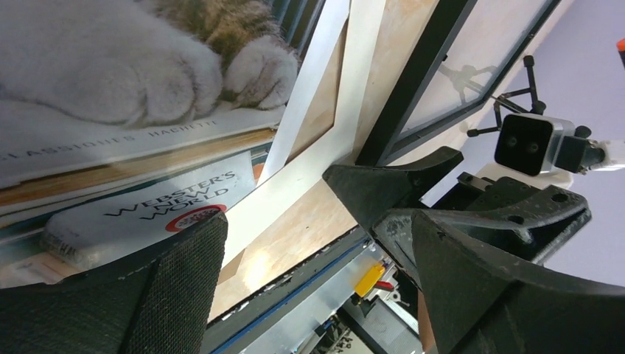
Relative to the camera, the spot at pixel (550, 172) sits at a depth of 22.8 centimeters.
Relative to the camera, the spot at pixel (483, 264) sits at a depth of 8.5 centimeters.
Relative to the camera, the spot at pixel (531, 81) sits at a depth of 57.5 centimeters.
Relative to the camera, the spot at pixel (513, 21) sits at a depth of 34.0 centimeters.
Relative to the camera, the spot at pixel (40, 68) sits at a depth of 6.3 centimeters.
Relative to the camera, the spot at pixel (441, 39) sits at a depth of 18.7 centimeters.
